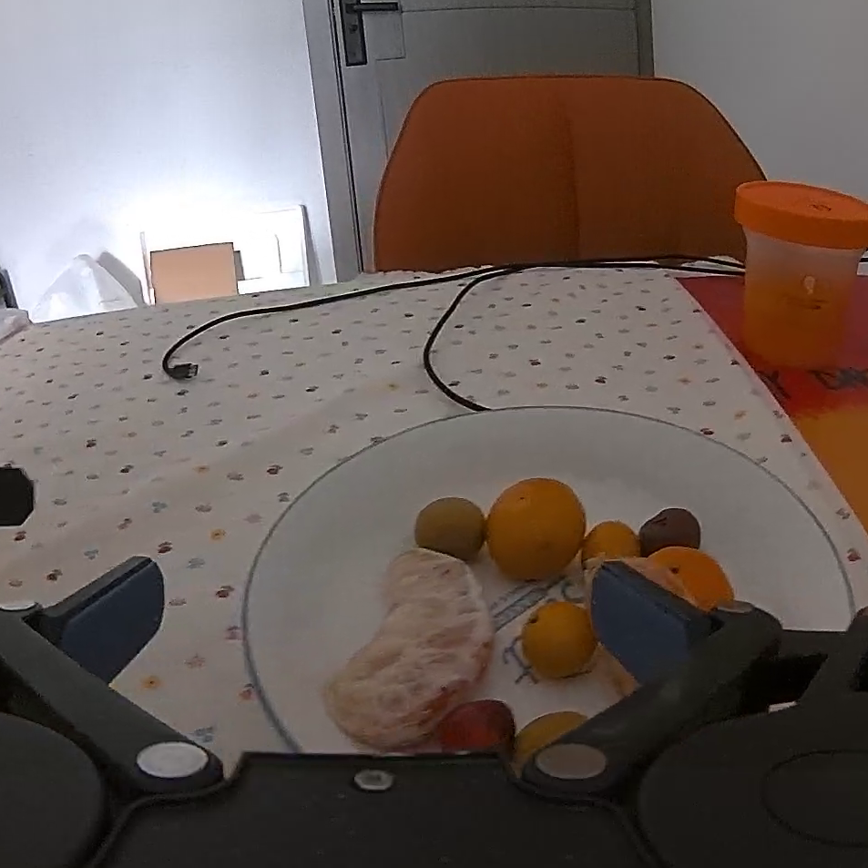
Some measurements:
<question>An arrow in the image starts at the peeled mandarin located at 688,571 and ends at the pale peeled citrus segment. Ignoring vertical movement, which way does it point, right or left?
(1) left
(2) right</question>
<answer>1</answer>
<question>A person faces the camera. To push the greenish round fruit located at 451,527 toward the orange-lidded jar, which way should they slide it, their right or left?
(1) left
(2) right</question>
<answer>1</answer>
<question>To put the peeled mandarin located at 688,571 on the opposite side of the pale peeled citrus segment in the camera's view, should it be moved right or left?
(1) left
(2) right</question>
<answer>1</answer>
<question>Would a right-to-left scan of this photo reach the greenish round fruit located at 451,527 before the orange-lidded jar?
(1) yes
(2) no</question>
<answer>2</answer>
<question>At a constant speed, which of the orange-lidded jar or the pale peeled citrus segment would the camera reach sooner if heading straight for it?
(1) the orange-lidded jar
(2) the pale peeled citrus segment</question>
<answer>2</answer>
<question>Which statement about distance from the camera is true: the orange-lidded jar is nearer or the pale peeled citrus segment is nearer?
(1) the orange-lidded jar is nearer
(2) the pale peeled citrus segment is nearer</question>
<answer>2</answer>
